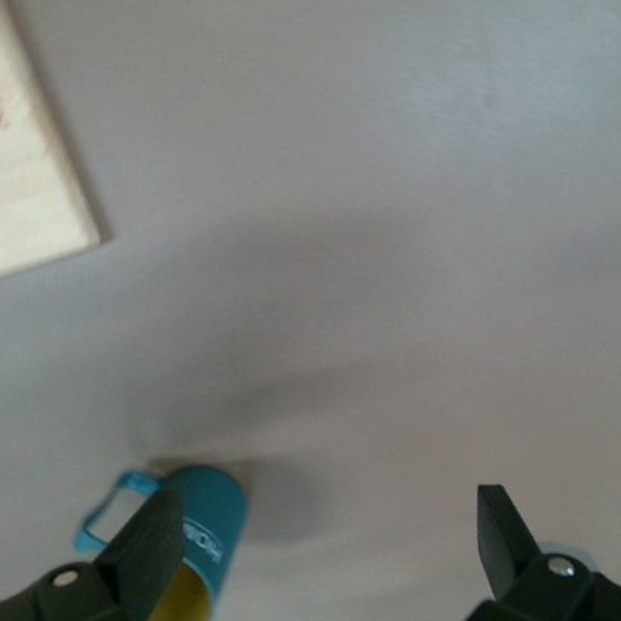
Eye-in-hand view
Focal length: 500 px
<question>Between the cup at 212,498 and the image centre, which has the larger pixel x-coordinate, the centre or the object?</question>
<answer>The centre</answer>
<question>If the robot's rightward approach in the camera view was meant to end in line with the cup at 212,498, which error did it make, overshot or stopped short?</question>
<answer>Overshot</answer>
<question>Suppose the bamboo cutting board at 17,210 gets flicked horizontally so it leaves the picture as soon as possible. Does it go right or left?</question>
<answer>Left</answer>
